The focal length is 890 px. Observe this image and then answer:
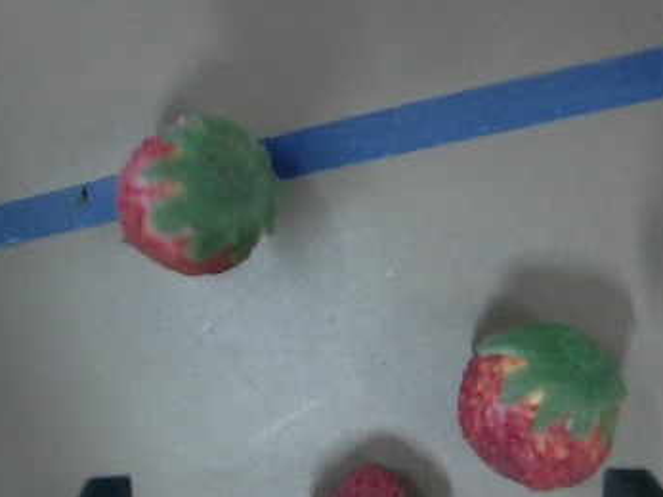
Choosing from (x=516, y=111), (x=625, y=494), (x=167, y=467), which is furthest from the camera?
(x=167, y=467)

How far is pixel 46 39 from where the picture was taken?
7.14 inches

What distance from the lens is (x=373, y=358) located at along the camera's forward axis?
0.654 ft

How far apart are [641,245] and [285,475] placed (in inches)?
3.80

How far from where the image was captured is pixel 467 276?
0.19m

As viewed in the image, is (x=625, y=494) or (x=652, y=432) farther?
(x=652, y=432)

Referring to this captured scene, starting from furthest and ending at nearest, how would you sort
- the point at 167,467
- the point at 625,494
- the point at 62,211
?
the point at 167,467 > the point at 62,211 > the point at 625,494

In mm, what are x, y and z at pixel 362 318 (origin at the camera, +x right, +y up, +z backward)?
(7, -15, -196)

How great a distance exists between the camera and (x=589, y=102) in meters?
0.17

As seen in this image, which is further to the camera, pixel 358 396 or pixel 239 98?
pixel 358 396

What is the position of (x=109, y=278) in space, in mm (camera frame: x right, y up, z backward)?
(-50, -7, -201)

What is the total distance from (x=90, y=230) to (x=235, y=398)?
5.1 centimetres

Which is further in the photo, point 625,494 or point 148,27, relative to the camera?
point 148,27

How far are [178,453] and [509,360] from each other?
8.6 cm

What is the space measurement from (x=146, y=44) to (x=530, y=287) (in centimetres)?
9.4

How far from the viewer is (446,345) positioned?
0.643ft

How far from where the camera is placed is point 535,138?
176 mm

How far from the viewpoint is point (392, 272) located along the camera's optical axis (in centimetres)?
19.1

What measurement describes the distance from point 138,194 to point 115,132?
0.102ft

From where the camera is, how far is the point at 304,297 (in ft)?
0.64

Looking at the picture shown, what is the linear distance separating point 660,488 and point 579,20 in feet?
0.28

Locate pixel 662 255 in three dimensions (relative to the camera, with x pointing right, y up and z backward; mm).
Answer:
(67, -1, -182)

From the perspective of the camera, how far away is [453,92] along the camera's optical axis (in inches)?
6.88
